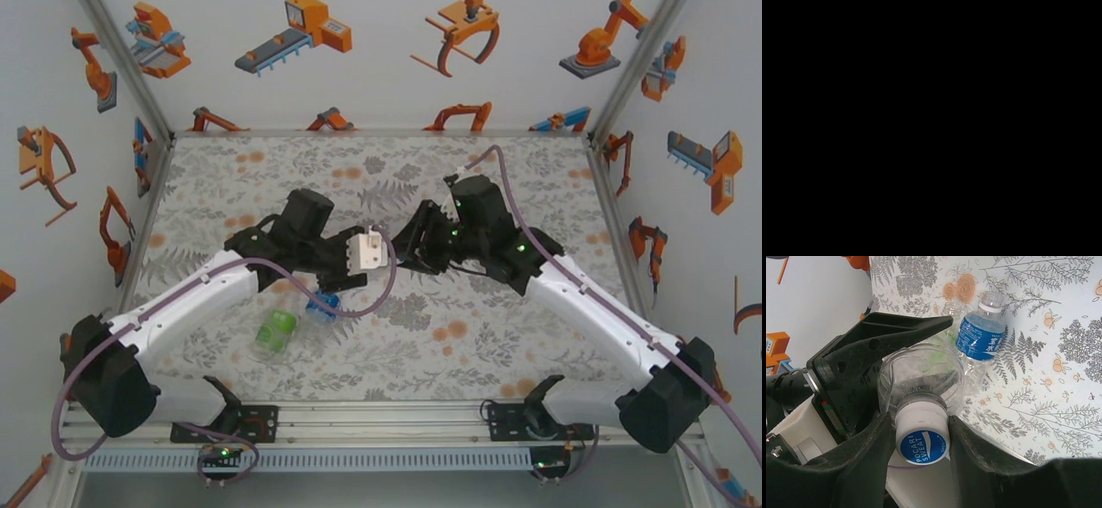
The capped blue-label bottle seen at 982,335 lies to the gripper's right.
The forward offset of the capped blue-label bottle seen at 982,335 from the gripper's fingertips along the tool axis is 180 millimeters.
